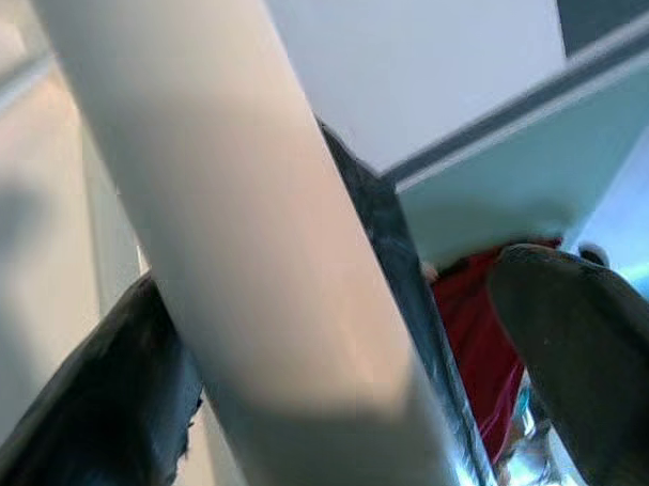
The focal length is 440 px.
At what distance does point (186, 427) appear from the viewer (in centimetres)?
7.2

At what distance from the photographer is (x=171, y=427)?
0.223 feet

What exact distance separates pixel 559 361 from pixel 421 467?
0.032 metres

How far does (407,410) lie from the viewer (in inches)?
2.63

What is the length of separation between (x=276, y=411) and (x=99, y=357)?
27 mm

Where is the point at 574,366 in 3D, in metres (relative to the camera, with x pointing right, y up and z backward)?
(0.042, -0.021, -0.073)

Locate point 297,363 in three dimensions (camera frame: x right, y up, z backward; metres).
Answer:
(-0.004, -0.018, -0.064)

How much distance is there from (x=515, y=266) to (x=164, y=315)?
0.071 m

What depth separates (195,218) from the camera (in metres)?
0.064

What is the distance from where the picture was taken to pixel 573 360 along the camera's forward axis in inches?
2.87

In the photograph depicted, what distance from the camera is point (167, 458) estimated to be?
2.66 inches

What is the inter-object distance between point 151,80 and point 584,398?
0.085 m

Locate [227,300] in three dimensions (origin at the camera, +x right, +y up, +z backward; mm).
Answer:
(-14, -9, -64)

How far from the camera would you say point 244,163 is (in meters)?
0.064

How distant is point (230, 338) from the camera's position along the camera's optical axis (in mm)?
64

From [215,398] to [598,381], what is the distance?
6.0 cm

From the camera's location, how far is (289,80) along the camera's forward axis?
0.073m
